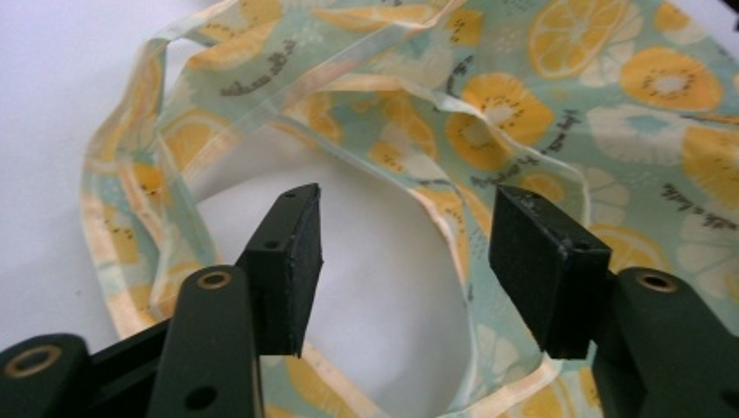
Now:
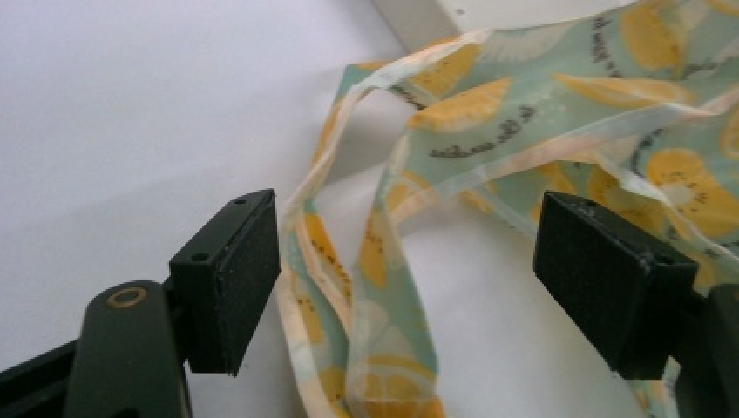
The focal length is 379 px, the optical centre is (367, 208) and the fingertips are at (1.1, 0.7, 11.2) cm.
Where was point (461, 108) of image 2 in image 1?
[233, 48]
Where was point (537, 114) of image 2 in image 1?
[298, 45]
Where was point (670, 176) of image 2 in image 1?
[494, 100]
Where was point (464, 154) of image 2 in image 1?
[247, 89]
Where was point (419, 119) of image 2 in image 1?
[196, 61]
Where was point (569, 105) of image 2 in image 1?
[325, 35]
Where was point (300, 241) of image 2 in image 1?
[124, 184]
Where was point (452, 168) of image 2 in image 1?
[243, 104]
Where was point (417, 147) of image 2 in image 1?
[205, 87]
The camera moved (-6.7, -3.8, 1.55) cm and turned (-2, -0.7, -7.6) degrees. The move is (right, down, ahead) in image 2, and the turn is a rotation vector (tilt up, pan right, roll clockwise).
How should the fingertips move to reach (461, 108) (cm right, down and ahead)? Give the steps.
Same point in image 1: (233, 48)
Lens distortion: small
Without the rotation = (233, 48) rotated by (2, 0.7, 7.6) degrees = (259, 17)
Parallax in x = 259 - 461 = -202 px
Pixels from centre = 259 - 367 = -108 px
Depth = (focal length · move right - pixels from centre · move ahead) / parallax = (379 · (-6.7) - (-108) · 1.55) / (-202) = (-2539.3 - (-167.4)) / (-202) = -2371.9 / (-202) = 11.7 cm
Right of the camera = (x - centre x) · depth / focal length = (461 - 367) · 11.7 / 379 = 2.9 cm
Down from the camera = (y - centre y) · depth / focal length = (108 - 208) · 11.7 / 379 = -3.1 cm
From the fingertips = (right, down, depth) - fingertips = (2.9, -3.1, 11.7) - (1.1, 0.7, 11.2) = (1.8, -3.8, 0.5) cm
Between the fingers? no
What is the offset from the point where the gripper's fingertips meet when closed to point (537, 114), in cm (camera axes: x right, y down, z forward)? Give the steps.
Same point in image 1: (298, 45)
Lens distortion: small
Without the rotation = (298, 45) rotated by (2, 0.7, 7.6) degrees = (325, 22)
Parallax in x = 325 - 537 = -212 px
Pixels from centre = 325 - 367 = -42 px
Depth = (focal length · move right - pixels from centre · move ahead) / parallax = (379 · (-6.7) - (-42) · 1.55) / (-212) = (-2539.3 - (-65.1)) / (-212) = -2474.2 / (-212) = 11.7 cm
Right of the camera = (x - centre x) · depth / focal length = (537 - 367) · 11.7 / 379 = 5.2 cm
Down from the camera = (y - centre y) · depth / focal length = (114 - 208) · 11.7 / 379 = -2.9 cm
From the fingertips = (right, down, depth) - fingertips = (5.2, -2.9, 11.7) - (1.1, 0.7, 11.2) = (4.1, -3.6, 0.5) cm
Between the fingers? no
